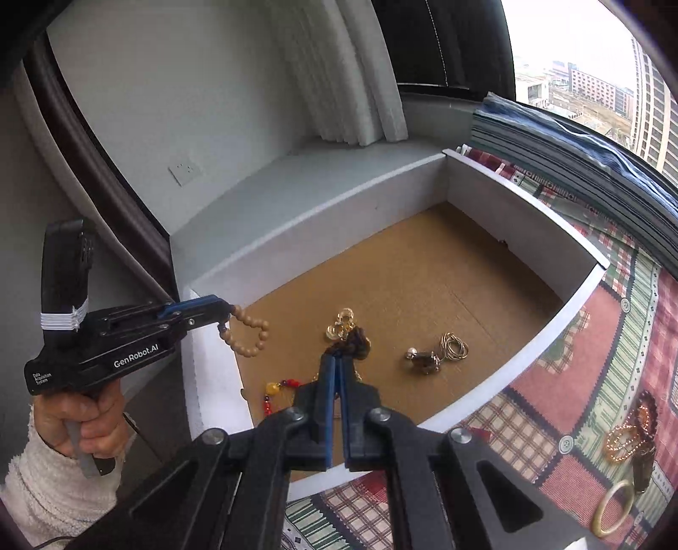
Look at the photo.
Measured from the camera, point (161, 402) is 114.3 cm away.
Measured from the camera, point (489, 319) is 28.7 cm away.
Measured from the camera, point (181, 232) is 75.6 cm away.
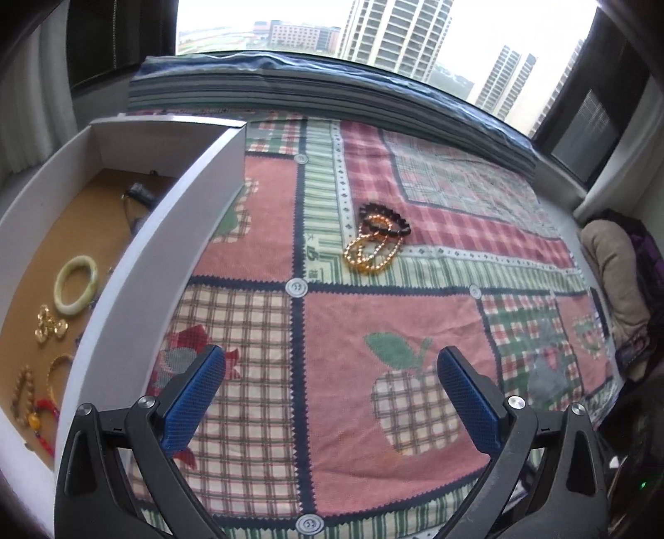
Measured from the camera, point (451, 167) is 51.2 cm away.
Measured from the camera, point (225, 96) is 43.1 cm away.
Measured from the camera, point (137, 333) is 15.9 cm away.
